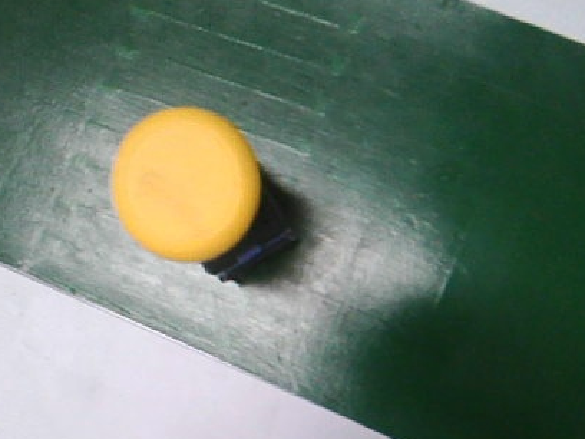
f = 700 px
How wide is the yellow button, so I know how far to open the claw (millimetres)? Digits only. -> 37
